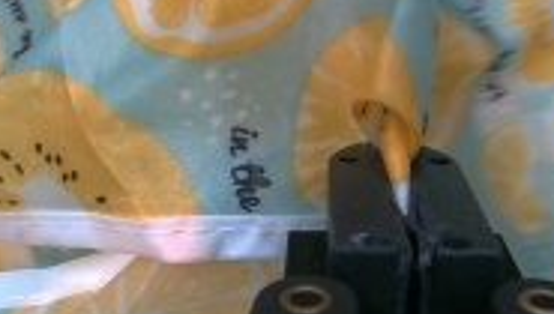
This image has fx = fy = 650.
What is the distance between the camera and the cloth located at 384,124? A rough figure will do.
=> 10 cm
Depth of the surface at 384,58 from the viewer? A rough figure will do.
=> 10 cm
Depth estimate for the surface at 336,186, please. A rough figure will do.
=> 9 cm
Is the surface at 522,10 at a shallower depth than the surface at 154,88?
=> no
